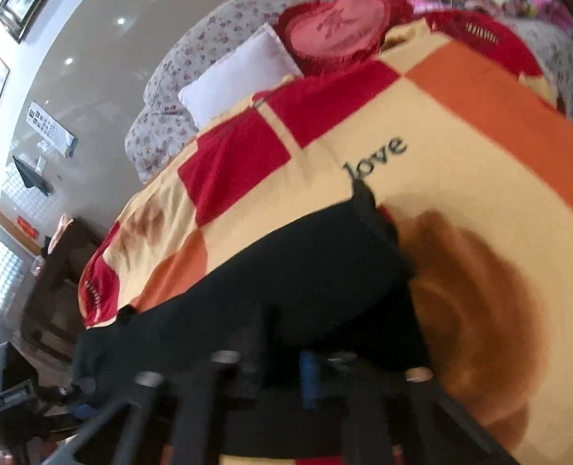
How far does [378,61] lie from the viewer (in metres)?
0.193

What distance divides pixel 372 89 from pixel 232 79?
0.604 metres

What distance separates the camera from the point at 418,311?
10.3 centimetres

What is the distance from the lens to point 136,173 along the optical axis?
1.263 metres

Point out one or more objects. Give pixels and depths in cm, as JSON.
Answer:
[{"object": "pillow", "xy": [242, 74], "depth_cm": 63.5}, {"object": "blanket", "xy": [457, 183], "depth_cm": 12.5}]

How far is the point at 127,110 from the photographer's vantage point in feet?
3.260

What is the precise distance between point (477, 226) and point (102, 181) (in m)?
1.744

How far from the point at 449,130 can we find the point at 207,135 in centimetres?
41.8

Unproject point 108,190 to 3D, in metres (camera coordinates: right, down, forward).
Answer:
(-1.149, -0.286, 1.313)

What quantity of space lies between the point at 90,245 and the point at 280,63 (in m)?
1.772

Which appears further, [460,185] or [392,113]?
[392,113]

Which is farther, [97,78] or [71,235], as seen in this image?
[71,235]

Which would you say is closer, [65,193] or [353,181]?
[353,181]

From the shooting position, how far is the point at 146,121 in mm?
846

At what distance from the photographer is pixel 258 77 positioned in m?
0.628

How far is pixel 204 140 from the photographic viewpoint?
1.439ft

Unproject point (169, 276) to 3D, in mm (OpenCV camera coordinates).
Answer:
(-136, 50, 265)

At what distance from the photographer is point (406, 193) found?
5.84 inches
